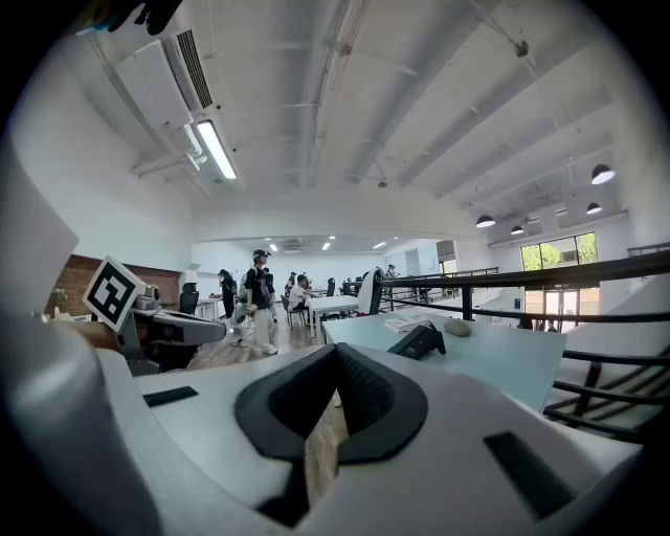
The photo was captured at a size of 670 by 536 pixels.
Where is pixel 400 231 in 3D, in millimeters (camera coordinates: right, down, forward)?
(1788, -984, 4224)

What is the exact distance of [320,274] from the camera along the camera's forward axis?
17.448 ft

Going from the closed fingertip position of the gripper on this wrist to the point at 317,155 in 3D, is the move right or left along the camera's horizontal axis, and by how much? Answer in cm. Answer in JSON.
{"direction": "left", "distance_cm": 35.9}

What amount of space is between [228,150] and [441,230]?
584.6cm

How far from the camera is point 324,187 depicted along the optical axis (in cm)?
384.5

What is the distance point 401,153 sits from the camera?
2.996 metres

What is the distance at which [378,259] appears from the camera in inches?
220.94

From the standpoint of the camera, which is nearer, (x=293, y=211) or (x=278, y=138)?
(x=278, y=138)

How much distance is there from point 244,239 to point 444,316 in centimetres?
393.7

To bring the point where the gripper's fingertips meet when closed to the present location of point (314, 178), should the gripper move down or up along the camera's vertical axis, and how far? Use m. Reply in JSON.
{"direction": "up", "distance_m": 2.107}

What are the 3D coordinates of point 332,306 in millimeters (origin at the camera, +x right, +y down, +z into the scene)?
(-59, 506, 1984)

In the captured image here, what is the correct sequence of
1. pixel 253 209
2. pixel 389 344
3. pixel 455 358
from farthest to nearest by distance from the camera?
pixel 253 209
pixel 389 344
pixel 455 358

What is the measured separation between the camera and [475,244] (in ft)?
15.770

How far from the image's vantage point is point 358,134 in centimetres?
243.5

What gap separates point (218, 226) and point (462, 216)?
24.741 ft

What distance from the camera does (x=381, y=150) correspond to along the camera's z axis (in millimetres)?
2859

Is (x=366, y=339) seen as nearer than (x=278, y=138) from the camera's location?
Yes

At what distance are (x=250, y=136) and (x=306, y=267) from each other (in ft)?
12.990

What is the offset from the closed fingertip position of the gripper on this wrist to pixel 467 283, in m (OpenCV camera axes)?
(0.889, 0.058, 0.782)

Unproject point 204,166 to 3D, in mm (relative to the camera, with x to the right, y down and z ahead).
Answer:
(-2683, -2026, 2323)

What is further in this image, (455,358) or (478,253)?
(478,253)

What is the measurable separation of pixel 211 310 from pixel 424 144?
635.6 centimetres

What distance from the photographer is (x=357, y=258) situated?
5524 millimetres

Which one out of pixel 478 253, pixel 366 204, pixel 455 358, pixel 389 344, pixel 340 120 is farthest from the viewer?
pixel 478 253

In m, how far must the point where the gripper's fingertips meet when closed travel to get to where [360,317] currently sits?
1.226

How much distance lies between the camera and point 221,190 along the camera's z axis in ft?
10.605

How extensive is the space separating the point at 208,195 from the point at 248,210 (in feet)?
3.828
